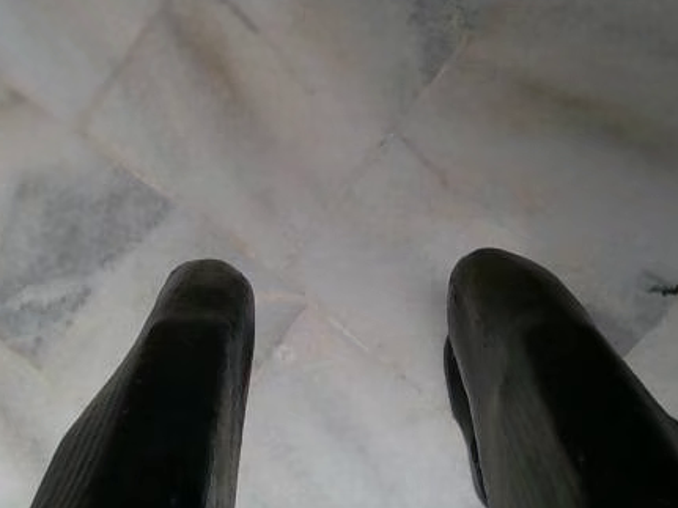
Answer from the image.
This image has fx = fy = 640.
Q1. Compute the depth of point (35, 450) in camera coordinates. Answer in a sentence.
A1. That's 0.712 m.

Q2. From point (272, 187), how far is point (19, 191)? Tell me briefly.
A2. Around 0.292 m.

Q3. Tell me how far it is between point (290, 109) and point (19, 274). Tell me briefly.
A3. Straight line: 0.359 m.

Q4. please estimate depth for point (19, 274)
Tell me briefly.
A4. 0.705 m from the camera.

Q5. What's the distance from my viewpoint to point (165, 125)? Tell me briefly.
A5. Estimated at 0.677 m.

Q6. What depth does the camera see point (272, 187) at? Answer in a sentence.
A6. That's 0.667 m.

